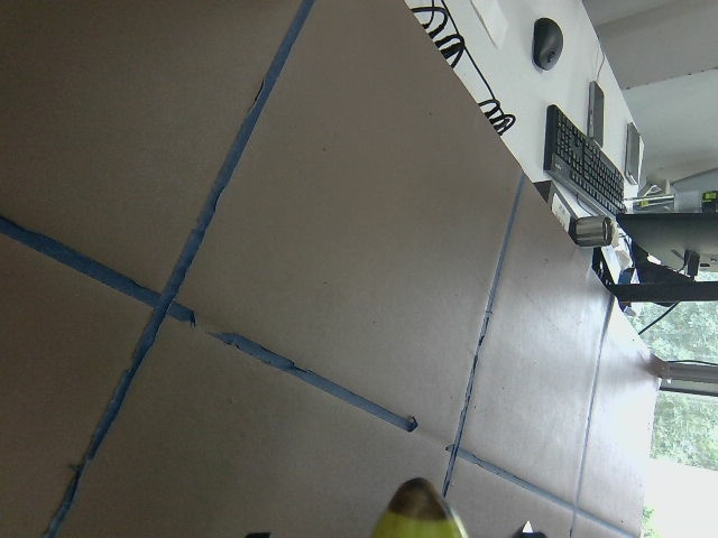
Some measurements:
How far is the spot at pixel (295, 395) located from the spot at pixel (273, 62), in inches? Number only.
10.7
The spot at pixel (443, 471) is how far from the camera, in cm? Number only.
58.3
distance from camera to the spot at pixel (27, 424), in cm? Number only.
28.9
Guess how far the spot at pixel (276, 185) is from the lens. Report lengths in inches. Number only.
16.6
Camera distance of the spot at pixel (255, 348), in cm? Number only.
40.3
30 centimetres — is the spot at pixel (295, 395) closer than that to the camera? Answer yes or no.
no
